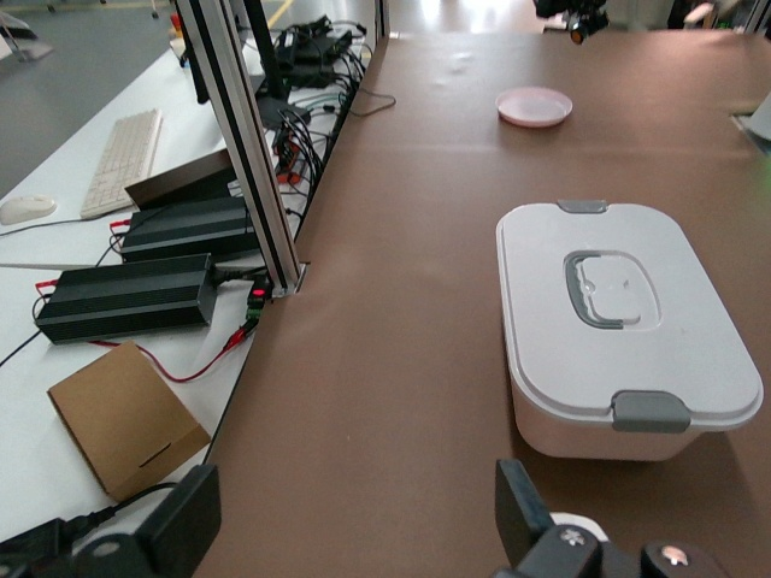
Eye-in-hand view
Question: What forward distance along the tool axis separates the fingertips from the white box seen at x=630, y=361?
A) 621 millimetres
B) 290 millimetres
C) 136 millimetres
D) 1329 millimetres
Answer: B

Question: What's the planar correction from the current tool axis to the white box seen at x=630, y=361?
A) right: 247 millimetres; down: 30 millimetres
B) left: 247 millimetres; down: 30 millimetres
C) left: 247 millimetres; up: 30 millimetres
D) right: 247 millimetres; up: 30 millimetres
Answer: A

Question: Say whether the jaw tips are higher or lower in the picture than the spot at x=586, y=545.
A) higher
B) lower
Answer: A

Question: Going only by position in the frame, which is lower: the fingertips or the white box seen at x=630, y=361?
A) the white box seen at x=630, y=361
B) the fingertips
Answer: B

